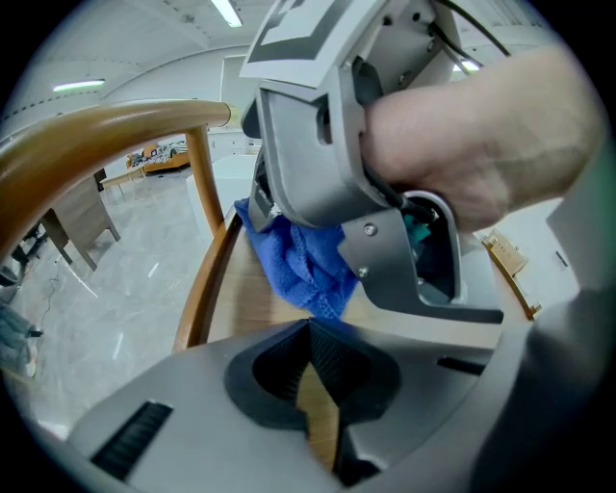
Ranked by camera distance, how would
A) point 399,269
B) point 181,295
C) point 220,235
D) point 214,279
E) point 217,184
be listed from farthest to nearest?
point 181,295 → point 217,184 → point 220,235 → point 214,279 → point 399,269

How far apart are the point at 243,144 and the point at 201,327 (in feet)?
10.943

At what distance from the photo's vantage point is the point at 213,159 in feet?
7.954

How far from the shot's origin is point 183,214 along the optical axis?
1.275m

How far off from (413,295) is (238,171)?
2.851 ft

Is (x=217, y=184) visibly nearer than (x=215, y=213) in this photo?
No

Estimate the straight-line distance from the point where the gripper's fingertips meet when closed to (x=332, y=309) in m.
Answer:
0.016

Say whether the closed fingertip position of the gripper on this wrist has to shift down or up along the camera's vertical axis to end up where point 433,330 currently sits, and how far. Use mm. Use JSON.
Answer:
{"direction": "down", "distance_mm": 33}

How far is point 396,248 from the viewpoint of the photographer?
0.061 m

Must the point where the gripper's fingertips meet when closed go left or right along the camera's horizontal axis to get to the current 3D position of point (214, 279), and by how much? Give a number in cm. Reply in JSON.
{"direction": "left", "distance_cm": 9.2}

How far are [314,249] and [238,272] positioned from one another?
0.248ft

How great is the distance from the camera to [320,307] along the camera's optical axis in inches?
4.75

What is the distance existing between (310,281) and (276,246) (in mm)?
43

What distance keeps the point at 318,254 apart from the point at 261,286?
5.8cm

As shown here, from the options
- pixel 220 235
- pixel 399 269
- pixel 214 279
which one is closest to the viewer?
pixel 399 269

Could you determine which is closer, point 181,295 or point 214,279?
point 214,279

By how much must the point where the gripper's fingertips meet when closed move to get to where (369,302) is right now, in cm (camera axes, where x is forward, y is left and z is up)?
(2.0, -5.1, 0.1)

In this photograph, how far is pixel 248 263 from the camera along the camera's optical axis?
14.0cm

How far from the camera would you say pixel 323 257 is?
117mm

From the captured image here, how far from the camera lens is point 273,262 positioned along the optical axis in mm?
125

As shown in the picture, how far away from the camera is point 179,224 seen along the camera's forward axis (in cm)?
114.8

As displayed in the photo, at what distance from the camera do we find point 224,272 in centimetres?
12.7

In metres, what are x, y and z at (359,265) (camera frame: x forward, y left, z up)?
(0.080, -0.029, -0.010)

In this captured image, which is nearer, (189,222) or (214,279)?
(214,279)

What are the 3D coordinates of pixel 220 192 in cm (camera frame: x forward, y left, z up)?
(63.8, 43.2, 28.0)

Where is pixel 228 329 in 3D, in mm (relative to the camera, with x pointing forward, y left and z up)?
(95, 60, -62)

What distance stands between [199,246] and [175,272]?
0.290m
